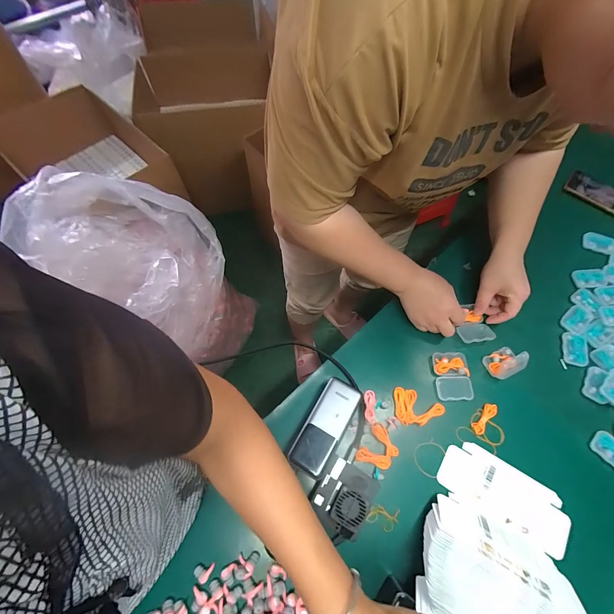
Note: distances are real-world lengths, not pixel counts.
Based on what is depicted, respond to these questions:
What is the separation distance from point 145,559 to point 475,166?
0.562 metres

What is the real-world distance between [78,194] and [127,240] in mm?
174

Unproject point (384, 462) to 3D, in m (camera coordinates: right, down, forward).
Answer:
(0.112, 0.223, 0.434)

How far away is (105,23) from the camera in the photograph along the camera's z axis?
1.667 meters

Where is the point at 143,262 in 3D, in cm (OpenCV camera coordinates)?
(-49.2, -13.3, 94.6)

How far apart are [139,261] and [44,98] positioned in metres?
1.013

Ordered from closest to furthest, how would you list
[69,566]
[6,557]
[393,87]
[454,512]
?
[6,557]
[69,566]
[393,87]
[454,512]

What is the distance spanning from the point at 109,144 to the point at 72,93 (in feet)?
0.738

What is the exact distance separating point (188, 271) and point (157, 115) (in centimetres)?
76.9

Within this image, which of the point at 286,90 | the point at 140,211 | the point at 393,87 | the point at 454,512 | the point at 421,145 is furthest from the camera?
the point at 140,211

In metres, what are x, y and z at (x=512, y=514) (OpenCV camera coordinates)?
(0.290, 0.292, 0.418)

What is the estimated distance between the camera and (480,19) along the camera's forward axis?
0.788 ft

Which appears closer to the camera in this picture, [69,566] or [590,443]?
[69,566]

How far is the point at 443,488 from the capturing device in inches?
16.88

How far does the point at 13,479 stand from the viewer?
0.145m

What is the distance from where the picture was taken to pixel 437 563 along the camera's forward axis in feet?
1.128

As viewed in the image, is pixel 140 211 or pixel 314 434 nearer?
pixel 314 434

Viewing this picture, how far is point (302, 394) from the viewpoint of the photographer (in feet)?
1.560

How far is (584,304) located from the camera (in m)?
0.540

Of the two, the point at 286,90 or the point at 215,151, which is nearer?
the point at 286,90

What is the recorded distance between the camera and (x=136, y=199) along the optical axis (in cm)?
93.2

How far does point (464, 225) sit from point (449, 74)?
4.607ft

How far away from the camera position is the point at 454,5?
0.228 m
